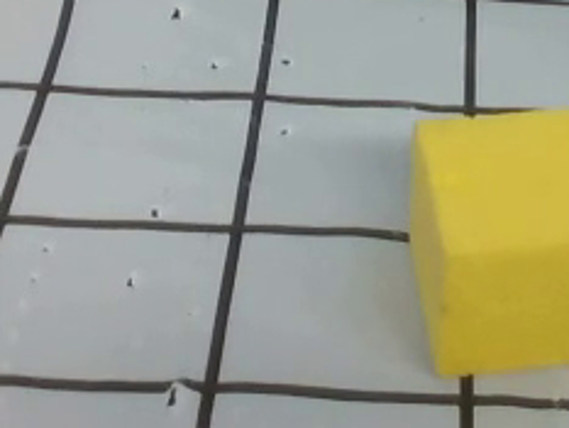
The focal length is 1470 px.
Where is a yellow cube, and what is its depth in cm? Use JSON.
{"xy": [523, 243], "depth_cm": 26.4}
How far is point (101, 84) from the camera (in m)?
0.337
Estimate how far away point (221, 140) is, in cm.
32.6
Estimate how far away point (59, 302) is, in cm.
29.0
